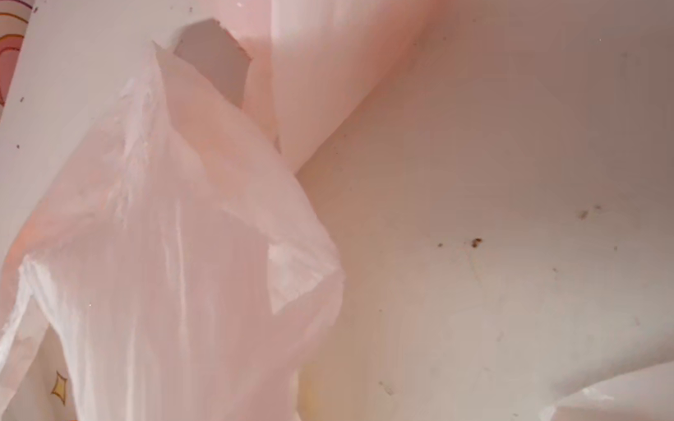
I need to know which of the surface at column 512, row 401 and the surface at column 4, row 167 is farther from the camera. the surface at column 4, row 167
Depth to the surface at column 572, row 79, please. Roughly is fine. approx. 0.29 m
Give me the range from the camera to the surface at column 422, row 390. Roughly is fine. approx. 0.27 m
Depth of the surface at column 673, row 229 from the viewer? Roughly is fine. approx. 0.25 m
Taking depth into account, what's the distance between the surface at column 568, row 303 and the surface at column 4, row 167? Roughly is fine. approx. 0.58 m
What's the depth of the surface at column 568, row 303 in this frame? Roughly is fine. approx. 0.26 m
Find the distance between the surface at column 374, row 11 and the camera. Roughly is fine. approx. 0.27 m
